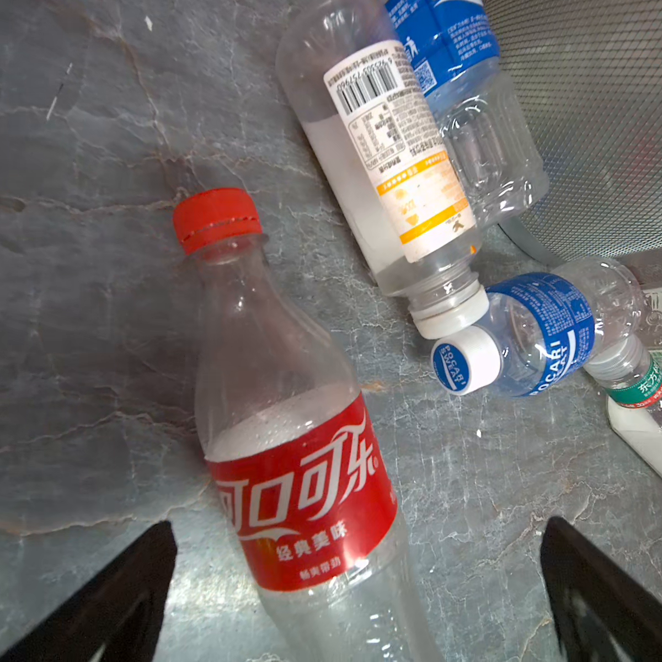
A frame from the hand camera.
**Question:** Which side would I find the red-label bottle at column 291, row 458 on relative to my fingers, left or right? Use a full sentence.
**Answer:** To center on the red-label bottle at column 291, row 458, the arm must translate left.

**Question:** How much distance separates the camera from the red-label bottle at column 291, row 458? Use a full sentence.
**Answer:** The red-label bottle at column 291, row 458 is at a depth of 12 centimeters.

